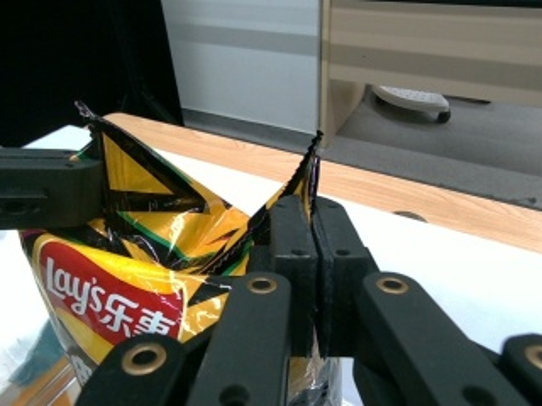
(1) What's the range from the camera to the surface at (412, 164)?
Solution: Maybe 149.9cm.
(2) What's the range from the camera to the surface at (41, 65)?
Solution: Maybe 134.1cm.
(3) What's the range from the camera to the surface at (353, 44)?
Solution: Maybe 133.3cm.
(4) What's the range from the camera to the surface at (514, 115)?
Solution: Maybe 176.7cm.
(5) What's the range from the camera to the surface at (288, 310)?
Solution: Maybe 6.4cm.
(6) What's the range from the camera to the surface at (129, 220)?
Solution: Maybe 14.6cm.
